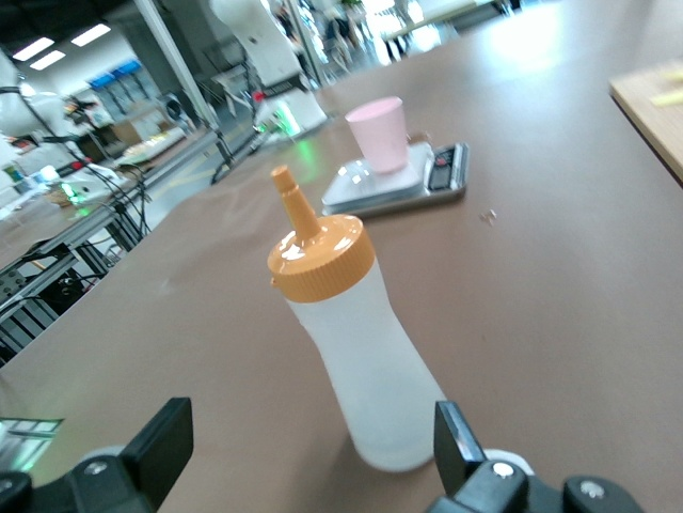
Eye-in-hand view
> From where the camera stands, is pixel (553, 480) or pixel (183, 431) closer?
Looks like pixel (183, 431).
> How far away does pixel (489, 346) sit from the point where this was shot, in cm? Round it.
That's 31 cm.
> Pixel (378, 416) nearer to the lens than pixel (125, 436)? Answer yes or no.
Yes
> Compute the depth of pixel (492, 350) in camera coordinates. (Unit: cm) Round it.
That's 31 cm.
> Looking at this photo, what's the depth of pixel (449, 391), in cm? Round it.
The depth is 30 cm.
